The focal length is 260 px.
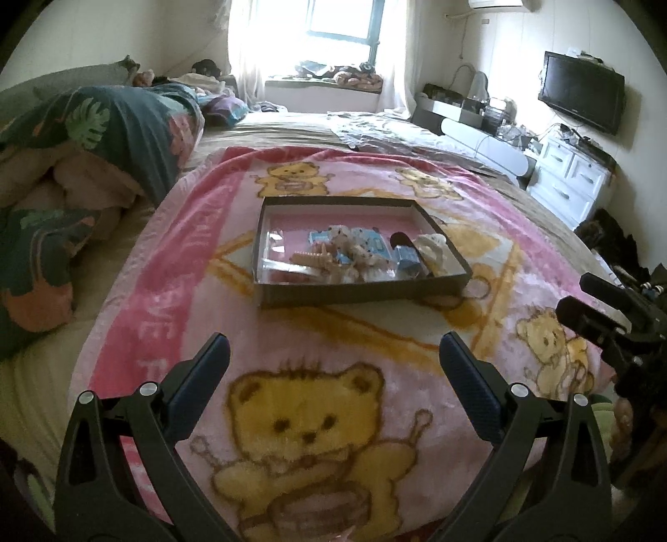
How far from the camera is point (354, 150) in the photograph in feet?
2.850

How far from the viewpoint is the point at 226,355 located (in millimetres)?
104

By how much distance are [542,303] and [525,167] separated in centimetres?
159.1

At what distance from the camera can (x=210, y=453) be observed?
0.533ft

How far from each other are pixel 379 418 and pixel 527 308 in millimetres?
318

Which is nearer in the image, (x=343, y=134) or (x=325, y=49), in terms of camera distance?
(x=343, y=134)

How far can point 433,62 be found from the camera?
2143 mm

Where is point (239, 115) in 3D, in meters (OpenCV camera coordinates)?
(-0.528, -0.846, 1.200)

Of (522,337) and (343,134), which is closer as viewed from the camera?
(522,337)

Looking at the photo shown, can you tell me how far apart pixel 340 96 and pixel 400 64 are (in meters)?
0.791

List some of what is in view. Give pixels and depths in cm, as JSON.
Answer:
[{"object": "pink bear blanket", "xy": [492, 350], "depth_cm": 27.0}, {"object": "shallow dark box", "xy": [362, 289], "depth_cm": 30.3}]

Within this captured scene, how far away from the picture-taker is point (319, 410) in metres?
0.209

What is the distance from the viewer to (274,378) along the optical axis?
22.9cm

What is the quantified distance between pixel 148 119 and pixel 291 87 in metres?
2.556

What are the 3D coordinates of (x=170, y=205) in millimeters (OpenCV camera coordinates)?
(-326, -120, 431)

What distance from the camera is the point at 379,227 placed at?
1.526 ft

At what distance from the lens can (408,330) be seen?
0.293m

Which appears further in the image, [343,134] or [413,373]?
[343,134]
